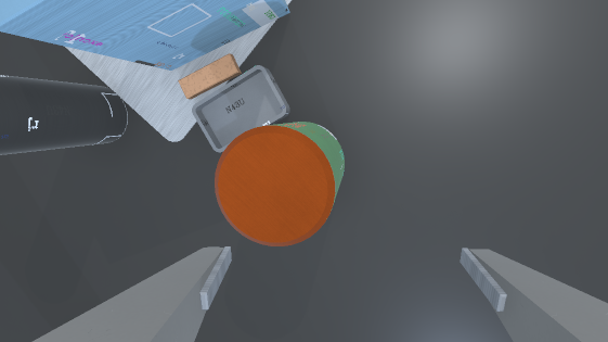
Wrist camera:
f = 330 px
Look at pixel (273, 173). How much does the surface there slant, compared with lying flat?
around 0°
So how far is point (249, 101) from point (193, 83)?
around 5.1 centimetres
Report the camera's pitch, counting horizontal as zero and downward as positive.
around 76°
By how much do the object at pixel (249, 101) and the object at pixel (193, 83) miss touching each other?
around 0.5 centimetres
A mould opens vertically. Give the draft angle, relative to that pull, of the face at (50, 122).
around 0°
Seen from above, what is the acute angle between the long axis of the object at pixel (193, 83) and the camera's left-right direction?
around 25°
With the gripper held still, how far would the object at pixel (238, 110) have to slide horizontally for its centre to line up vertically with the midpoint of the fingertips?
around 11.4 centimetres
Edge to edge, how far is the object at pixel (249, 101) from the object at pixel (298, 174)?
around 0.7 centimetres
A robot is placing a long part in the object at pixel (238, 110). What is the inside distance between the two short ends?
around 6.9 centimetres
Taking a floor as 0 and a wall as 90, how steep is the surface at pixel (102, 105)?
around 90°
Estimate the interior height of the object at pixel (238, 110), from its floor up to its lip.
around 1.2 centimetres
